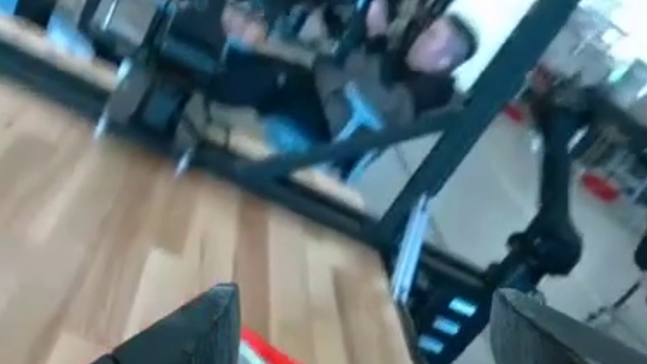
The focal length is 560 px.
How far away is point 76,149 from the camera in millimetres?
613

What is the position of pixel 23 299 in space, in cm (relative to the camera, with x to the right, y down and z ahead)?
(-22.5, 8.8, 41.2)

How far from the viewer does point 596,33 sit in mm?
3536

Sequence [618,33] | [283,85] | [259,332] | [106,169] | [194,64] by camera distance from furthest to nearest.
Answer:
1. [618,33]
2. [283,85]
3. [194,64]
4. [106,169]
5. [259,332]

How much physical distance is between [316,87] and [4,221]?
4.970 ft

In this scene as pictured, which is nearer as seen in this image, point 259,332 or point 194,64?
point 259,332

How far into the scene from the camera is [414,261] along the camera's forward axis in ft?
2.400

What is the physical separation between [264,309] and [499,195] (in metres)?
3.630

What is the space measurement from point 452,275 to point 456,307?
5.6 centimetres

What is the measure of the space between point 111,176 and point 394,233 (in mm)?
389

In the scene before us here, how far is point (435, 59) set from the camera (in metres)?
2.013

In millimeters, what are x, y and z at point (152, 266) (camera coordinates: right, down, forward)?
(-160, 79, 517)

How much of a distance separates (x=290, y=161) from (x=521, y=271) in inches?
15.59

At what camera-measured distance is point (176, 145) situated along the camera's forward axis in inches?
27.93

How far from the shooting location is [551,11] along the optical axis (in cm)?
62.2

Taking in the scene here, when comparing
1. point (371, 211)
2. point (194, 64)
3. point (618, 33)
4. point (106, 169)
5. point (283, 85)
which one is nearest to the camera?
point (106, 169)

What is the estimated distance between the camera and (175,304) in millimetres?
491

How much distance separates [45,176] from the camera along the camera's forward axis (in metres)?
0.544

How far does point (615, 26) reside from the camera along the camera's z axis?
3.478m

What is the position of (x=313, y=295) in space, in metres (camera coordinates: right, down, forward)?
(-0.012, 0.127, 0.614)

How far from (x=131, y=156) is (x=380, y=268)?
35.3 centimetres

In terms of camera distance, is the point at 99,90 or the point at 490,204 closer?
the point at 99,90

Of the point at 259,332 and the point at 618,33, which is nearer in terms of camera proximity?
the point at 259,332
